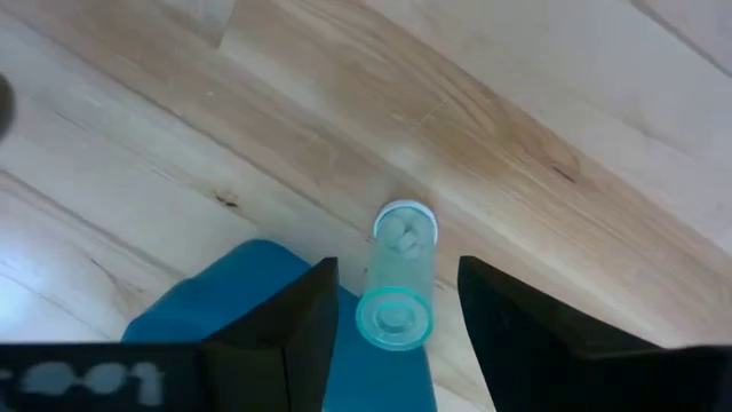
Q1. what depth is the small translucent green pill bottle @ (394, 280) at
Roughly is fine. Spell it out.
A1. eleven centimetres

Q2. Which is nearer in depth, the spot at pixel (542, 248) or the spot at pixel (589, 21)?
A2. the spot at pixel (589, 21)

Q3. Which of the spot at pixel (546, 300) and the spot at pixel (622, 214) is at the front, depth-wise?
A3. the spot at pixel (546, 300)

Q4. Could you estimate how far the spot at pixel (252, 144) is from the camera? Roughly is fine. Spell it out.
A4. sixteen centimetres

